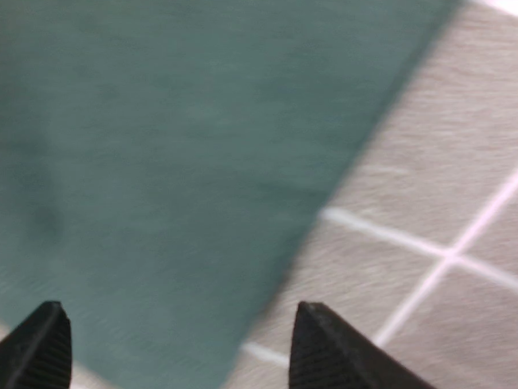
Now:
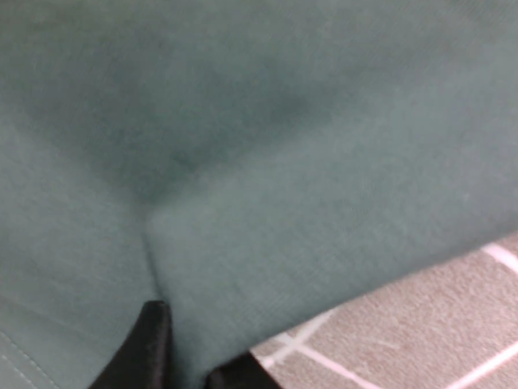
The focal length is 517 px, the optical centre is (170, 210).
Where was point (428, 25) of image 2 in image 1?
out of view
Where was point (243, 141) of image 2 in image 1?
out of view
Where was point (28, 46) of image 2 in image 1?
out of view
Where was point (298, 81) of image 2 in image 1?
out of view
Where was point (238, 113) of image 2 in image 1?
out of view
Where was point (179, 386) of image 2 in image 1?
on the gripper
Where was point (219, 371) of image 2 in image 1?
on the gripper
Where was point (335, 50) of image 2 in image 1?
out of view
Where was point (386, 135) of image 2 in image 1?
out of view
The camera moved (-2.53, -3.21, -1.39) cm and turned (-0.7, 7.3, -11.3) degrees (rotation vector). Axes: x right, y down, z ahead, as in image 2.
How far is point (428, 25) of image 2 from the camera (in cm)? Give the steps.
Match in image 1: out of view, so can't triangulate
Estimated depth ≈ 8.8 cm
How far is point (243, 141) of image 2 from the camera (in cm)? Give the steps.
Match in image 1: out of view, so can't triangulate
Estimated depth ≈ 10.5 cm
